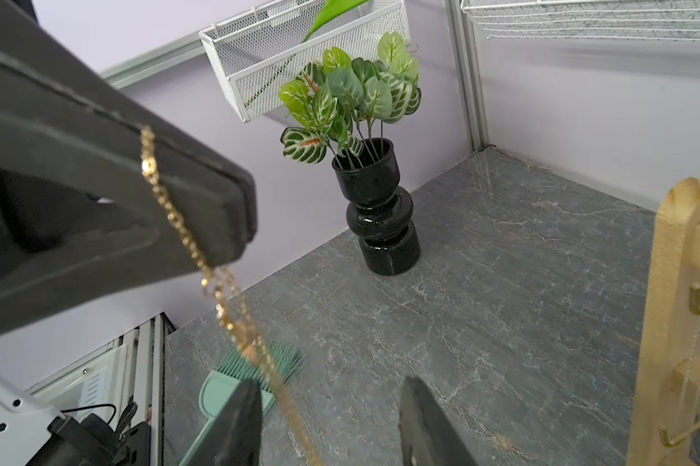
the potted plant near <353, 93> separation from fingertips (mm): 428
